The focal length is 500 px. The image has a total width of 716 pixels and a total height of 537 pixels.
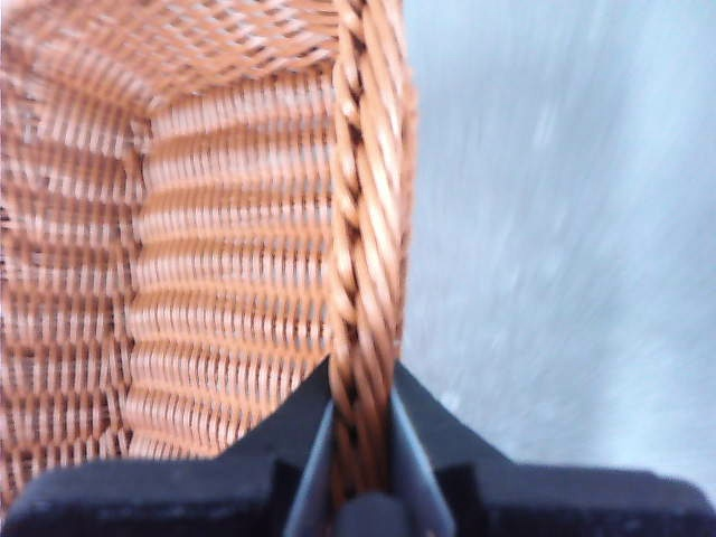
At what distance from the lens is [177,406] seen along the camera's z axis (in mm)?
210

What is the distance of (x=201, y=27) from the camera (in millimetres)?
177

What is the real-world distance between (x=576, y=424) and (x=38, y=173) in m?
0.28

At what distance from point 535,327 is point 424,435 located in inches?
8.58

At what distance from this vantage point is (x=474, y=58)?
333 mm

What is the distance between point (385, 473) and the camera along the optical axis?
10.7 centimetres

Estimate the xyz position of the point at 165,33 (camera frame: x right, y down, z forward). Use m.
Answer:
(-0.072, -0.084, 0.181)

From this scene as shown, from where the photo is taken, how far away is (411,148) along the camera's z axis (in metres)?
0.13

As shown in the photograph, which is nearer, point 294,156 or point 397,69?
point 397,69

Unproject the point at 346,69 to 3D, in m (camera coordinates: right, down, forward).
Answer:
(-0.004, -0.040, 0.102)

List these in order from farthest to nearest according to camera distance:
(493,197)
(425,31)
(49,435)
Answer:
(425,31)
(493,197)
(49,435)

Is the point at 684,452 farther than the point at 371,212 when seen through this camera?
Yes

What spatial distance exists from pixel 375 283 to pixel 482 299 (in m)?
0.21

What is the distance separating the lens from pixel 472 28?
33.8 cm

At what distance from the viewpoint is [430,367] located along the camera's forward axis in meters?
0.30

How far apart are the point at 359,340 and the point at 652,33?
12.45 inches

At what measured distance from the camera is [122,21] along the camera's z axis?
178mm

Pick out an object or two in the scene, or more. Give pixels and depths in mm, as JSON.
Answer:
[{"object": "brown wicker basket", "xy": [203, 247], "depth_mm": 213}]
